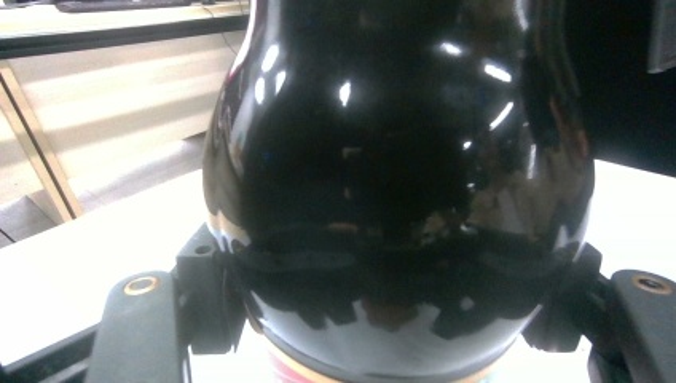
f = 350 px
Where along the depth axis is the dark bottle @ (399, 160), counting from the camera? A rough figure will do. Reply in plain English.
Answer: Estimated at 2 inches.
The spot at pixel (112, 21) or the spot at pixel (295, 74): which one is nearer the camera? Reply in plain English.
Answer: The spot at pixel (295, 74) is the nearer one.
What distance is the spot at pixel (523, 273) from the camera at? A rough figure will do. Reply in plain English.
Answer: The depth is 2 inches.
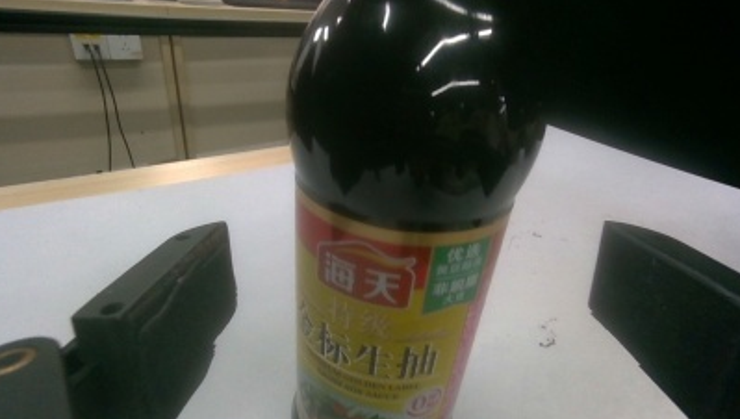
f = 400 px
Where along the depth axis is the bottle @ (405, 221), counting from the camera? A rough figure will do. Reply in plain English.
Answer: Estimated at 3 inches.
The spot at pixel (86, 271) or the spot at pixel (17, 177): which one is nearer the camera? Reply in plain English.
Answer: The spot at pixel (86, 271) is the nearer one.
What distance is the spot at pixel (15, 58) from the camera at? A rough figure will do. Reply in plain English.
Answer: The depth is 41 inches.
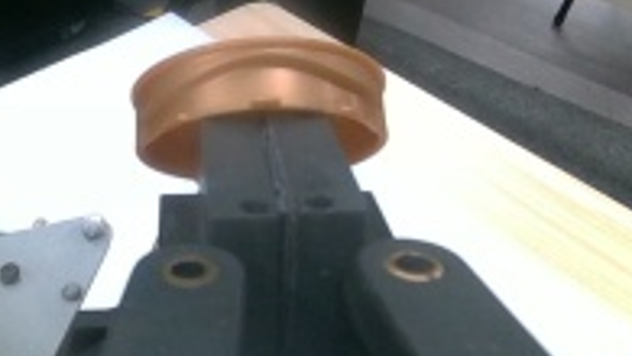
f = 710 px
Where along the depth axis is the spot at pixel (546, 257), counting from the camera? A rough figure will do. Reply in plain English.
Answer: Estimated at 17 inches.
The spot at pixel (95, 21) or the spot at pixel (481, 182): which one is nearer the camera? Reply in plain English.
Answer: The spot at pixel (481, 182) is the nearer one.
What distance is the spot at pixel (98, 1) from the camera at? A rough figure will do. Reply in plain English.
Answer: The depth is 52 inches.
